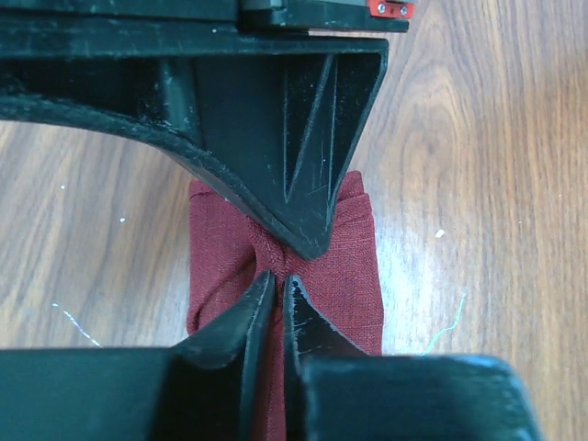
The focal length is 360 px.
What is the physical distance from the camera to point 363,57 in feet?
0.351

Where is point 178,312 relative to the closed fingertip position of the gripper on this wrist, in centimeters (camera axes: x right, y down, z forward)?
(-5.4, 2.1, 3.4)

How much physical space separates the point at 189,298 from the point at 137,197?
0.062 meters

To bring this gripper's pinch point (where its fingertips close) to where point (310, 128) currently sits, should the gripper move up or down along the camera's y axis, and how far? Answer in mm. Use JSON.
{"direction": "up", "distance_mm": 53}

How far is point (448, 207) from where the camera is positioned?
8.24 inches

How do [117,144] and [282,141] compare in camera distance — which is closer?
[282,141]

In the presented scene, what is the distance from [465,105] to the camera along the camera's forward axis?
0.747 feet

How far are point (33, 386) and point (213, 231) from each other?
0.476 ft

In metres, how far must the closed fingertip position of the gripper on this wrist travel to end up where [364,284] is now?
0.052

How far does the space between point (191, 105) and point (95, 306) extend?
0.148 meters

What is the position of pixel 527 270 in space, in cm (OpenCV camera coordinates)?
(13.1, 2.7, 20.4)

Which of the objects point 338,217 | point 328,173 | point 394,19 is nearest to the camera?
point 394,19

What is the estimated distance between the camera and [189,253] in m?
0.189

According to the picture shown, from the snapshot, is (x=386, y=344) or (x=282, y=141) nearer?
(x=282, y=141)

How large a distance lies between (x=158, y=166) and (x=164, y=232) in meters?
0.038

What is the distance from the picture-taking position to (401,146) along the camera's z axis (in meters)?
0.216

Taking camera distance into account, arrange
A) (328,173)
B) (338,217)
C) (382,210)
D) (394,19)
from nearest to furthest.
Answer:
1. (394,19)
2. (328,173)
3. (338,217)
4. (382,210)

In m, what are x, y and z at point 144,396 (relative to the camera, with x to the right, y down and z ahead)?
(-0.019, 0.021, 0.044)

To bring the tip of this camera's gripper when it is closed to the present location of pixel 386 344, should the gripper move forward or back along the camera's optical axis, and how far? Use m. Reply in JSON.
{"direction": "forward", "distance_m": 0.039}

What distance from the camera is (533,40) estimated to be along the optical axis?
0.246 metres

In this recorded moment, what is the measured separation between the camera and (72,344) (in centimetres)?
17.4

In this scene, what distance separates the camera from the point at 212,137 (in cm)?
8.5

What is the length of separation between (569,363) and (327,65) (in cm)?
20.8

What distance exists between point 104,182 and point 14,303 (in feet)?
0.242

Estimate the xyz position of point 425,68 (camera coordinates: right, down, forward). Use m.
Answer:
(0.082, -0.101, 0.232)

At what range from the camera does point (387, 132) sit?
0.713 ft

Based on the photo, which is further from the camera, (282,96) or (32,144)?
(32,144)
